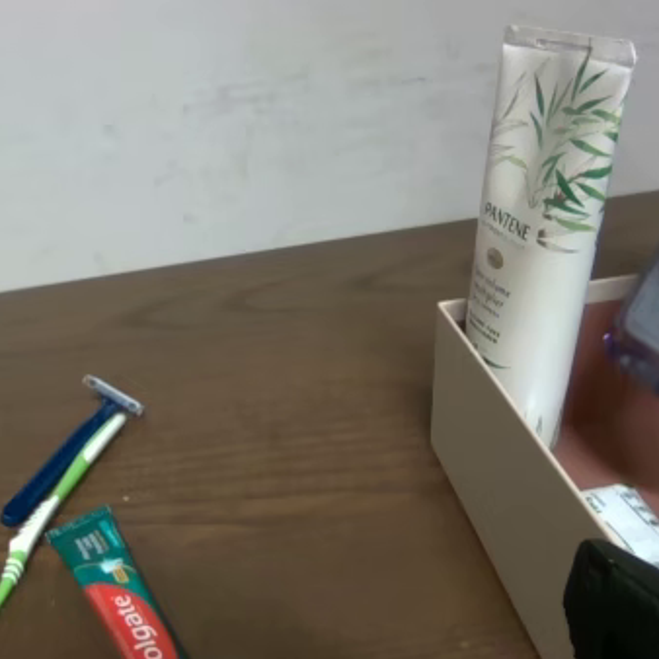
Which way, left or right, should a helper shove the green toothbrush near (26,537), as seen by the camera, so the gap between it and the gripper grows?
(1) right
(2) left

(2)

Pushing the green toothbrush near (26,537) rightward: does that bring it nearer the image centre?
(1) yes
(2) no

(1)

